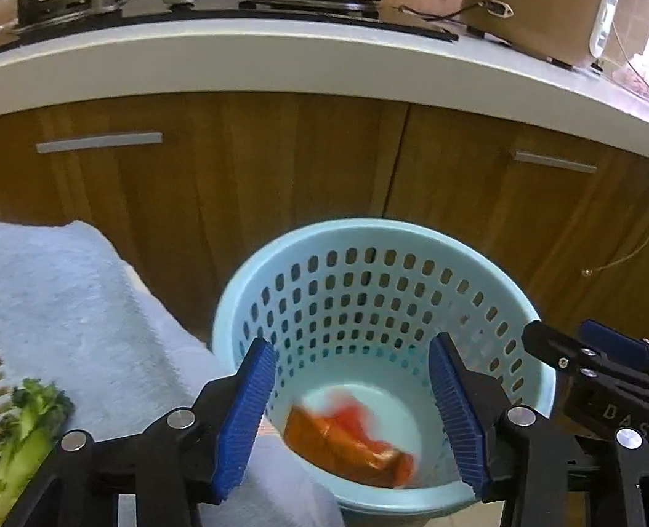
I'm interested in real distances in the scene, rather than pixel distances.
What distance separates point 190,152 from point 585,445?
1.176ft

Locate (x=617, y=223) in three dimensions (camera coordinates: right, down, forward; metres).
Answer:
(0.469, -0.061, 0.473)

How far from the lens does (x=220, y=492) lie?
0.07 metres

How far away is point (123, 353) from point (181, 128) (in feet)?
0.73

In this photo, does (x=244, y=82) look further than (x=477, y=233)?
No

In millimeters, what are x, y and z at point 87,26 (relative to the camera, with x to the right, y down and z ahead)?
(-257, -243, 281)

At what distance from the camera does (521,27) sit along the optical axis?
0.43m

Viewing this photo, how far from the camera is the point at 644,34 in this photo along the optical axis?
1.892 feet

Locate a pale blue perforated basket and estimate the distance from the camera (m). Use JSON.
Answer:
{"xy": [385, 269], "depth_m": 0.397}

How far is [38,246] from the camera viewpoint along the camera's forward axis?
0.701 feet

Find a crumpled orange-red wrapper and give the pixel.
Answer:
(354, 441)

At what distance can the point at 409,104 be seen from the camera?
32.5 cm

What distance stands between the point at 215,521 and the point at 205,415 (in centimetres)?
8.6

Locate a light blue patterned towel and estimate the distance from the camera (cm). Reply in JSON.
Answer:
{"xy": [64, 312], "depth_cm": 18.4}

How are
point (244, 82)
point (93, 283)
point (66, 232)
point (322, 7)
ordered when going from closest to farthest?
point (93, 283) < point (66, 232) < point (244, 82) < point (322, 7)

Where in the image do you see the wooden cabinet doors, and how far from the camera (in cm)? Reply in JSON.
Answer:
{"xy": [243, 165], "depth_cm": 35.2}

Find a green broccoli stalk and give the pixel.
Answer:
[28,429]

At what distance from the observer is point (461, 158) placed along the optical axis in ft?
1.22

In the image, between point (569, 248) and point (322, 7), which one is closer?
point (322, 7)

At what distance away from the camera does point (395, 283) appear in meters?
0.41

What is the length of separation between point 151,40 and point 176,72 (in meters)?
0.04

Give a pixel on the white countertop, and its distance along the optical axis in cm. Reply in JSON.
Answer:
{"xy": [292, 54], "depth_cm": 26.9}

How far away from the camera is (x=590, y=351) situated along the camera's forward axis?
0.14m
